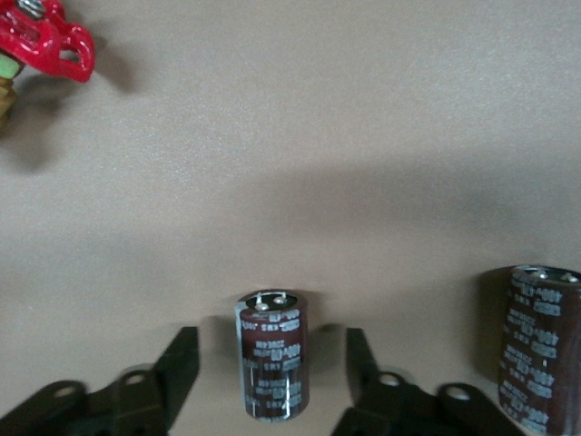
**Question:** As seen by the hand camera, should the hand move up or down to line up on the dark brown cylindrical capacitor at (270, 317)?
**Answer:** up

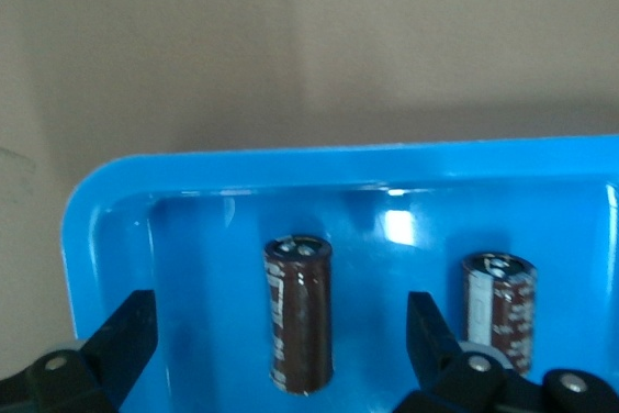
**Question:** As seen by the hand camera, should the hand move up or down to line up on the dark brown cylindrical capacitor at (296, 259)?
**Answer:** up

